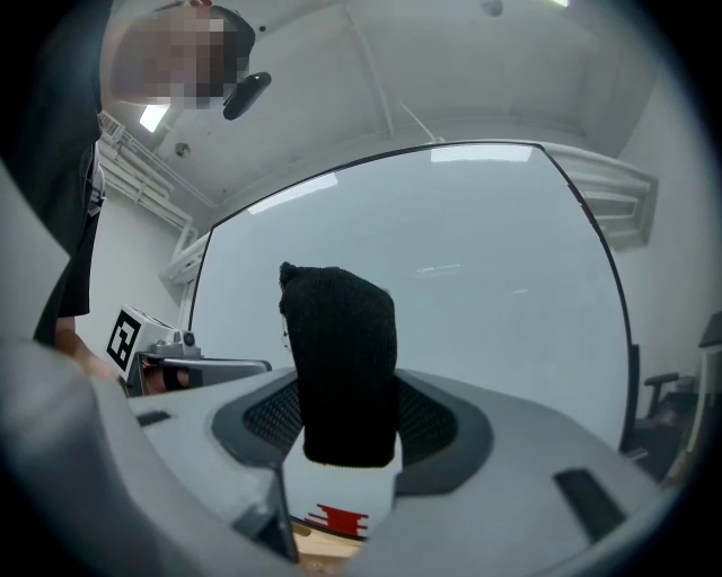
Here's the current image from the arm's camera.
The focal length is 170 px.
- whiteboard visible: true
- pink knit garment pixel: not in frame
